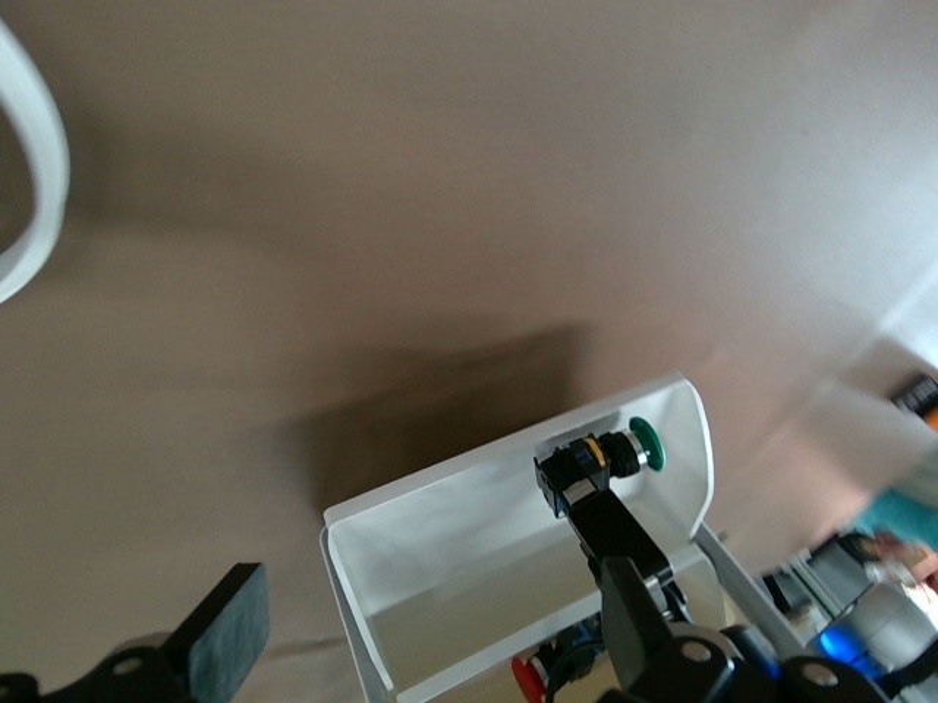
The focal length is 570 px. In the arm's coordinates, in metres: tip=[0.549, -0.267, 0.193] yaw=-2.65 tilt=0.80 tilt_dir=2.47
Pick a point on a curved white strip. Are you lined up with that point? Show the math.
Curved white strip: pixel (27, 103)
Where the gripper would land if it went straight down: (302, 222)
Error right in the image: about -0.083 m
Error up in the image: about 0.080 m
Image right, in the arm's axes = (cos(yaw), sin(yaw)) = (cos(-2.65), sin(-2.65)) = (-0.882, -0.472)
Image up, in the arm's axes = (-sin(yaw), cos(yaw)) = (0.472, -0.882)
Move = error right * image right + error up * image up = -0.083 * (-0.882, -0.472) + 0.080 * (0.472, -0.882) = (0.111, -0.031) m
Target = tip + move = (0.549, -0.267) + (0.111, -0.031) = (0.660, -0.298) m
Length of the move = sqrt(0.111^2 + (-0.031)^2) = 0.115 m
Lined up (within 0.02 m)? 0.115 >= 0.02, so no
